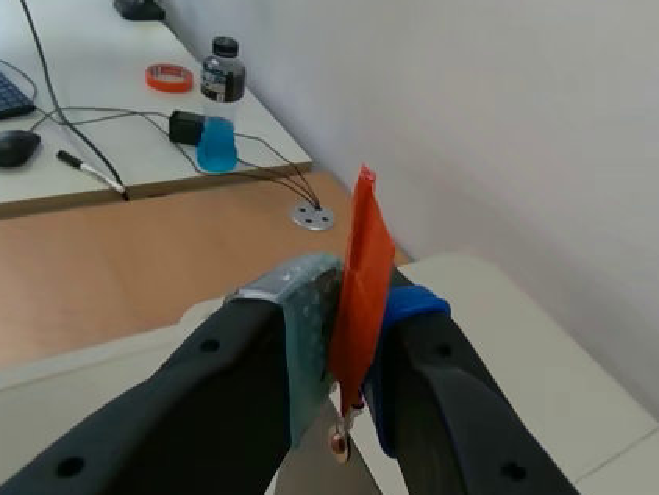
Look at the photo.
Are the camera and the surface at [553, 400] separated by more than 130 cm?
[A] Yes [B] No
[B]
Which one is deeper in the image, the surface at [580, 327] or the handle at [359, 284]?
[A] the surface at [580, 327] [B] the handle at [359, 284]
[A]
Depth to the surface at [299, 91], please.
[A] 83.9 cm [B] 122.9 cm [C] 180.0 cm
[B]
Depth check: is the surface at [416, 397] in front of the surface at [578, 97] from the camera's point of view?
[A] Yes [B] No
[A]
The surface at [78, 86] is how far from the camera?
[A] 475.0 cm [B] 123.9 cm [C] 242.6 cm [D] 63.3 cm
[B]
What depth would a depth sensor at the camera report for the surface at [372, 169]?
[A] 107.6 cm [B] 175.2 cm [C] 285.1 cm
[A]
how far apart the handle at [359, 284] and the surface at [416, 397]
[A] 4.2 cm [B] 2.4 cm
[B]
